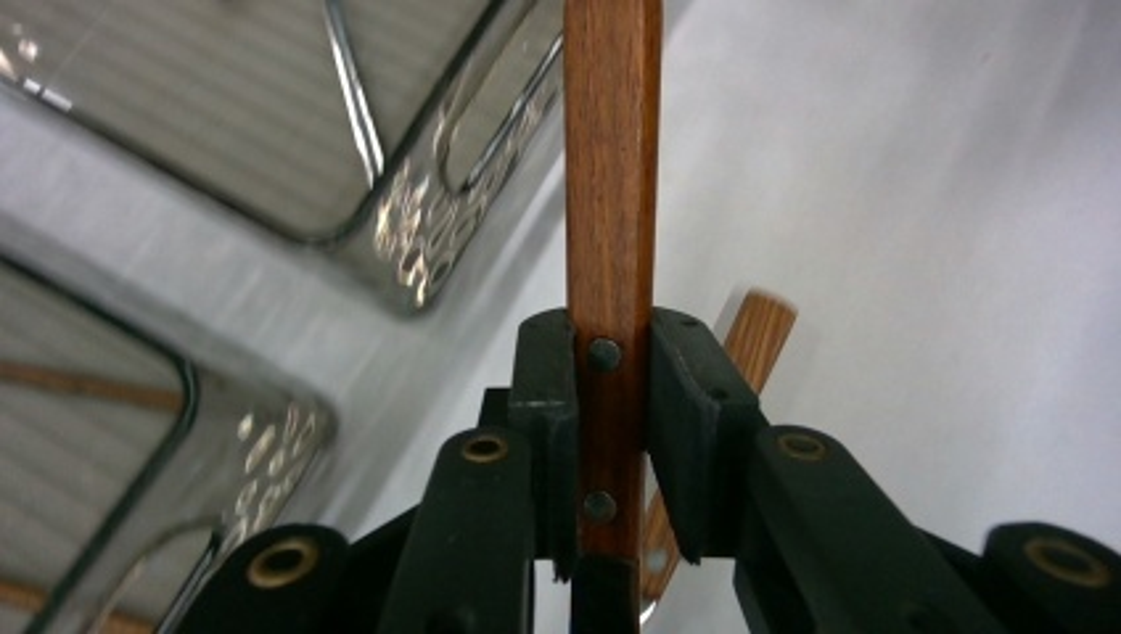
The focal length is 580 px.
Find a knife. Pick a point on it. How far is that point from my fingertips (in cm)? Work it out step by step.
Where the fingertips would meet: pixel (608, 355), depth ≈ 11.4 cm
Knife: pixel (609, 199), depth ≈ 8.2 cm
Forward = object depth - fingertip depth = 8.2 - 11.4 = -3.2 cm
Right of the fingertips ≈ -0.3 cm
Down from the fingertips ≈ -2.4 cm
Straight-line distance = √(forward² + right² + down²) = √((-3.2)² + (-0.3)² + (-2.4)²) = 4.0 cm
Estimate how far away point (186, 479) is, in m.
0.174
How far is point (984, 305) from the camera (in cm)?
19.0
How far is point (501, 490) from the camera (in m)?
0.061
